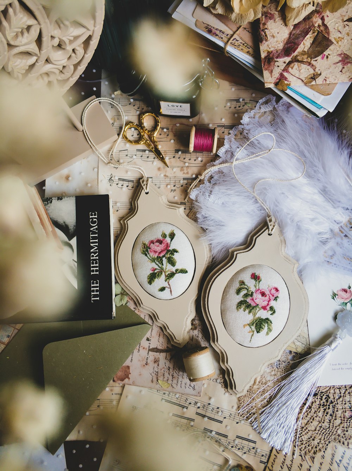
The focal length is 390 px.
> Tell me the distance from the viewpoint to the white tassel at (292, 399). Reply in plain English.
Maybe 13.9 inches.
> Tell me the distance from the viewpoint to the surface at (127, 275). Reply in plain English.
Maybe 14.3 inches.
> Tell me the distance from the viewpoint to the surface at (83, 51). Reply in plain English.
Maybe 11.3 inches.
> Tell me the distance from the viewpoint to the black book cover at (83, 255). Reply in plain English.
Maybe 14.1 inches.
